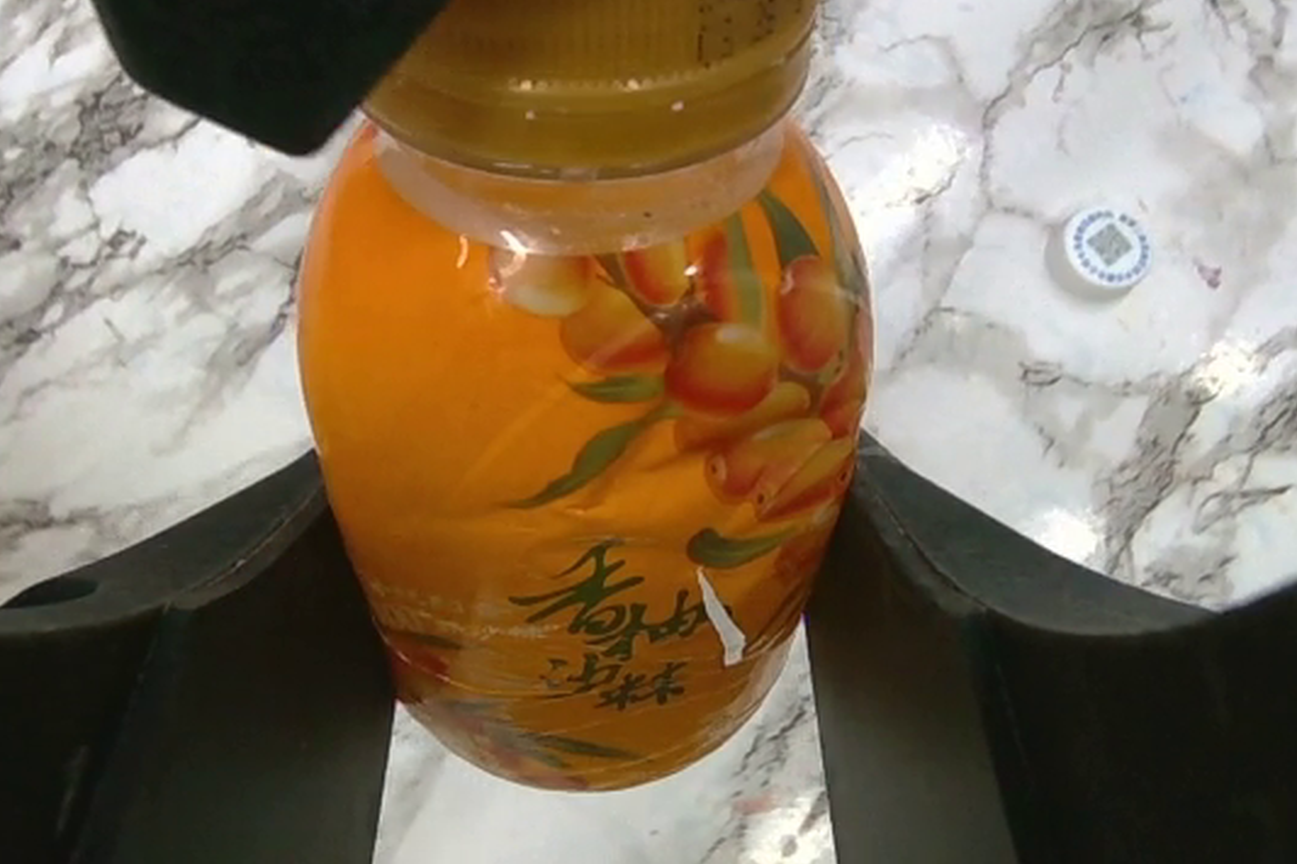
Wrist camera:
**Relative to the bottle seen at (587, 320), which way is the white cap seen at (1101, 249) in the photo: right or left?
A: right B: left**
A: right

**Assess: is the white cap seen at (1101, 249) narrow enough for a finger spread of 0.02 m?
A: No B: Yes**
A: No

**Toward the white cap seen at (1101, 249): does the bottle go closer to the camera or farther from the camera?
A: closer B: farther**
B: farther

